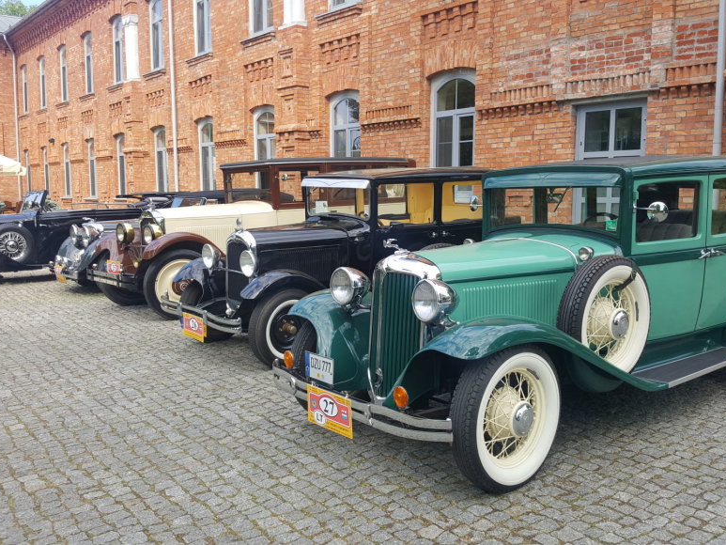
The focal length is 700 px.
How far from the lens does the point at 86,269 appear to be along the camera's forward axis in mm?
9421

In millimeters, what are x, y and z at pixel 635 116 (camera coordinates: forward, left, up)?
(8322, -3291, 1878)

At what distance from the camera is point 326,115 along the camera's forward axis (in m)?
13.3

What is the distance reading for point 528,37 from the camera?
9288 mm

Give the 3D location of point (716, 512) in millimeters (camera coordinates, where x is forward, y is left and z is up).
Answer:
(3244, -1668, -1134)

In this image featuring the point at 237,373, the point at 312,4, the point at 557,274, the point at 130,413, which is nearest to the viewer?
the point at 557,274

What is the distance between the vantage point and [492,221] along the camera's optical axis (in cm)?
517

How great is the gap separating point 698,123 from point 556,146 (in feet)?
6.13

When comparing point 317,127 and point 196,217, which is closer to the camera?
point 196,217

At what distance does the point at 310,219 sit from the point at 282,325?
1644 millimetres

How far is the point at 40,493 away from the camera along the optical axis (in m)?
3.70

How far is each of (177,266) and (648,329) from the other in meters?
5.80

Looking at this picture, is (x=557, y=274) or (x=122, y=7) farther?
(x=122, y=7)

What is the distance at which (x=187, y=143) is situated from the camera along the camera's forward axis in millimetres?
17717

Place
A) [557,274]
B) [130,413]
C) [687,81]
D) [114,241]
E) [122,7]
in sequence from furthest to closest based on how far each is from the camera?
[122,7] → [114,241] → [687,81] → [130,413] → [557,274]

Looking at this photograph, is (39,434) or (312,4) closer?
(39,434)

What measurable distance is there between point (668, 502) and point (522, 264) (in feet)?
4.84

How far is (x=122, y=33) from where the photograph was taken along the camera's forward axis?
2046 cm

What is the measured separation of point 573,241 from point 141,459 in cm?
299

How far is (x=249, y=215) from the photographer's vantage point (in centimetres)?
869

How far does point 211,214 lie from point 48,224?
13.3 feet

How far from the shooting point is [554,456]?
3957 mm

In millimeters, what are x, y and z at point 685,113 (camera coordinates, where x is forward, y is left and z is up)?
(7650, -3584, 1771)
